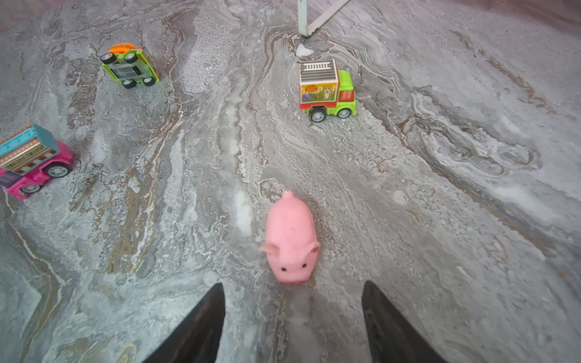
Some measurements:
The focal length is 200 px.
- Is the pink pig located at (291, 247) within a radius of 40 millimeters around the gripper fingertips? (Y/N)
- Y
